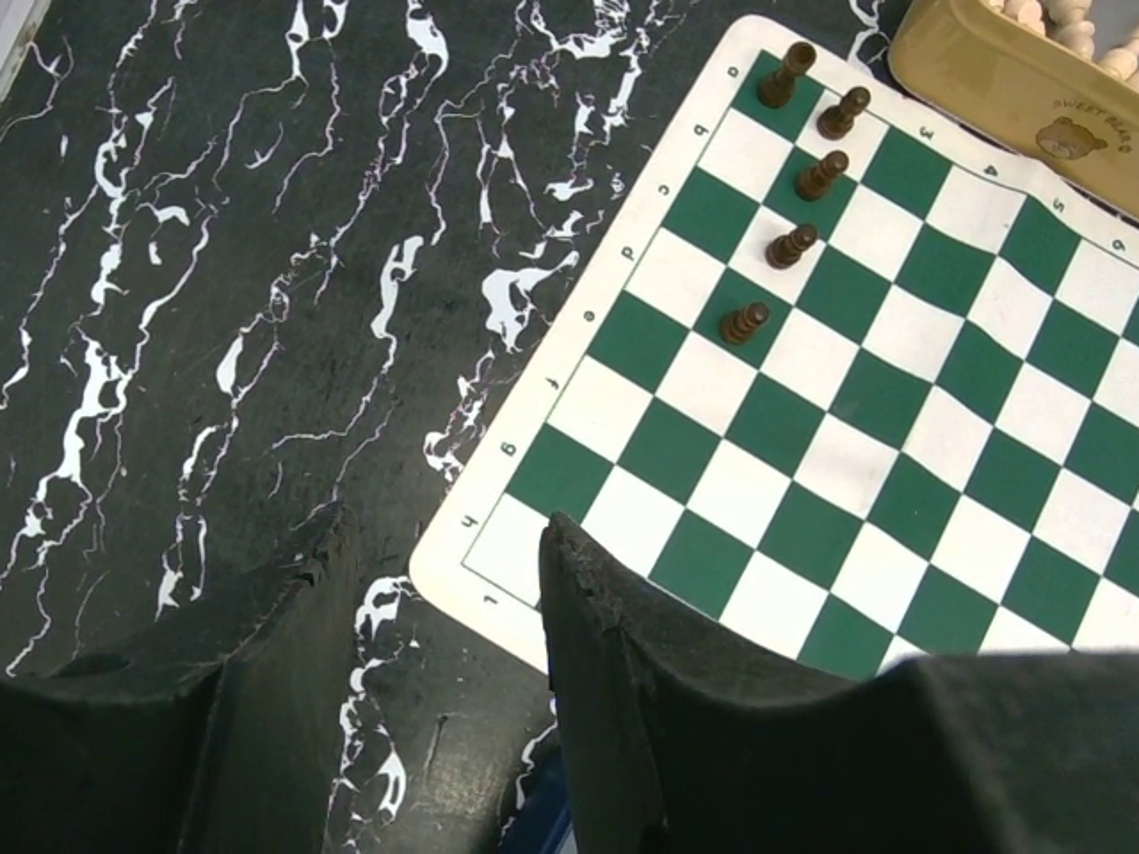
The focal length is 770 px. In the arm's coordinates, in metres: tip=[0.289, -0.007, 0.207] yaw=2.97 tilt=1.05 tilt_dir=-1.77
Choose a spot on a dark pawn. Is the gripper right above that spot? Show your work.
Dark pawn: at (778, 84)
Where the gripper would land: (424, 550)
Error right in the image ≈ 0.166 m
Error up in the image ≈ 0.223 m
Image right, in the arm's axes = (cos(yaw), sin(yaw)) = (cos(2.97), sin(2.97)) = (-0.985, 0.171)
Image up, in the arm's axes = (-sin(yaw), cos(yaw)) = (-0.171, -0.985)
Move = error right × image right + error up × image up = 0.166 × (-0.985, 0.171) + 0.223 × (-0.171, -0.985) = (-0.202, -0.191) m
Goal = tip + move = (0.289, -0.007) + (-0.202, -0.191) = (0.087, -0.198) m
Length of the move = √((-0.202)² + (-0.191)²) = 0.278 m
Lined up (within 0.02 m)? 0.278 ≥ 0.02, so no
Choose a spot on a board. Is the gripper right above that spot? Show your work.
Board: at (913, 479)
Where the gripper would land: (424, 550)
Error right in the image ≈ 0.226 m
Error up in the image ≈ 0.034 m
Image right, in the arm's axes = (cos(yaw), sin(yaw)) = (cos(2.97), sin(2.97)) = (-0.985, 0.171)
Image up, in the arm's axes = (-sin(yaw), cos(yaw)) = (-0.171, -0.985)
Move = error right × image right + error up × image up = 0.226 × (-0.985, 0.171) + 0.034 × (-0.171, -0.985) = (-0.228, 0.005) m
Goal = tip + move = (0.289, -0.007) + (-0.228, 0.005) = (0.061, -0.002) m
Length of the move = √((-0.228)² + 0.005²) = 0.228 m
Lined up (within 0.02 m)? 0.228 ≥ 0.02, so no
